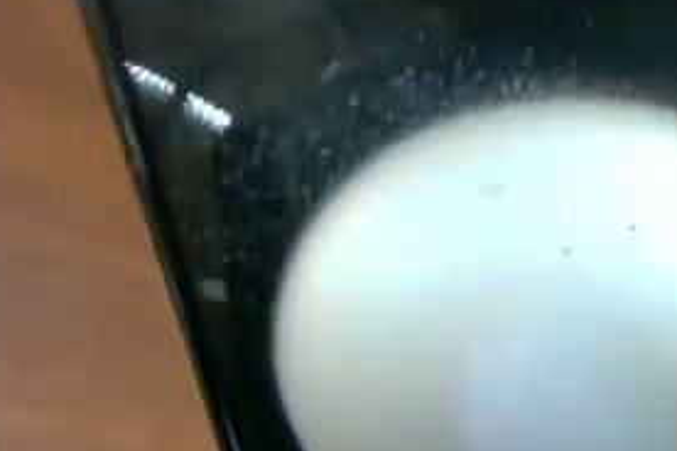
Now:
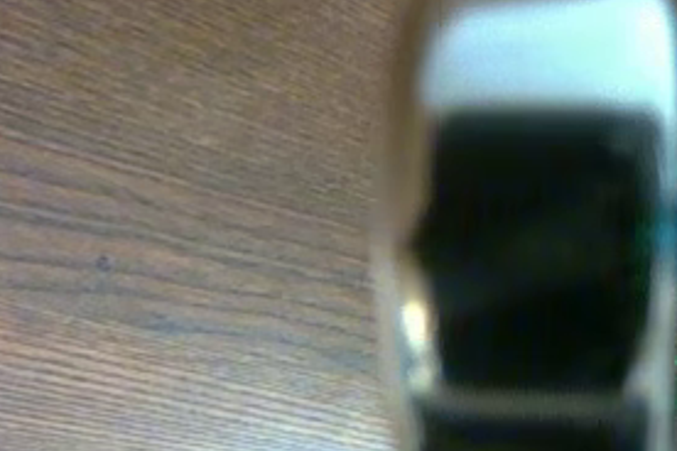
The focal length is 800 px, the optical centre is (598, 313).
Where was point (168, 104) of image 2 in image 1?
hidden
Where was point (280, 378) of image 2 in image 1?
hidden
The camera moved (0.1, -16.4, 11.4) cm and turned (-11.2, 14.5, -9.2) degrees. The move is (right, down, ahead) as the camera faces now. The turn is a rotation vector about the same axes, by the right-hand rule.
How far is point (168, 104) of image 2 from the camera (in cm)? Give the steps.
Match in image 1: hidden, so can't triangulate
Depth by eye ≈ 18.6 cm
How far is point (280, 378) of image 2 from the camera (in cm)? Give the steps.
Match in image 1: hidden, so can't triangulate
Depth by eye ≈ 22.4 cm
